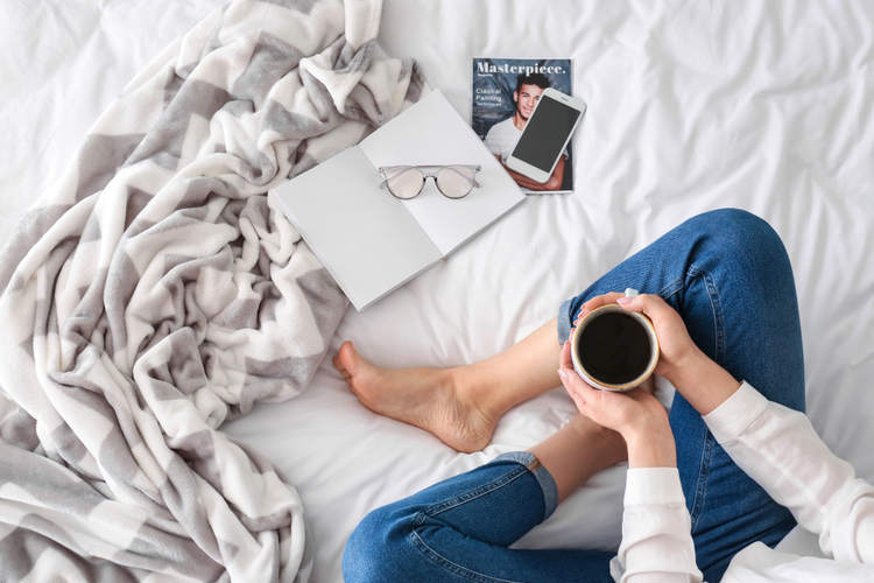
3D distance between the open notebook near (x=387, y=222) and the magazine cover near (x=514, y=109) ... 0.9 feet.
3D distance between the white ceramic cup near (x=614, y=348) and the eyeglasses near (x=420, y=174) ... 1.5 feet.
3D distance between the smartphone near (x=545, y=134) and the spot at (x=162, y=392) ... 2.2 feet.
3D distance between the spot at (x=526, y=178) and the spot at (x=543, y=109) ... 0.4 feet.
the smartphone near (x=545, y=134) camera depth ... 4.0 feet.
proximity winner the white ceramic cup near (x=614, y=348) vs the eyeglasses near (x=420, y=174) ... The white ceramic cup.
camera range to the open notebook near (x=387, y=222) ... 3.9 feet.
